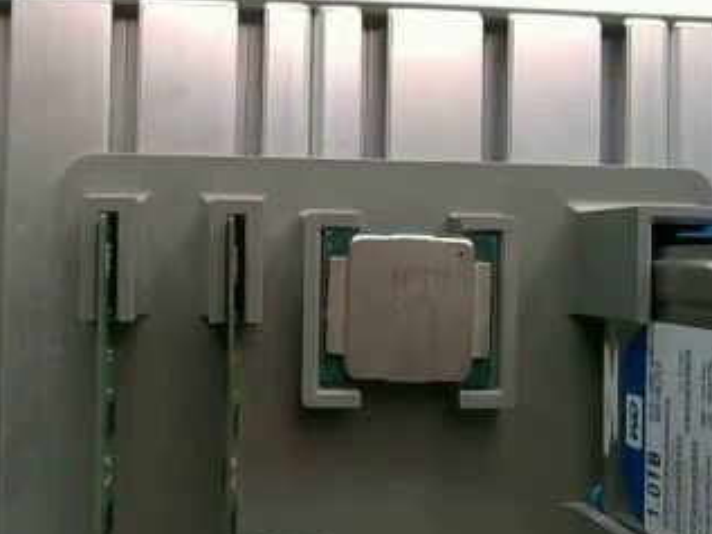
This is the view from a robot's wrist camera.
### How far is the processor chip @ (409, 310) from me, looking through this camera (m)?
about 0.266 metres

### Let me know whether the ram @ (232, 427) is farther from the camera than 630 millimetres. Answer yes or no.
no

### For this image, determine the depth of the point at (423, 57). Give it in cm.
about 28.9 centimetres

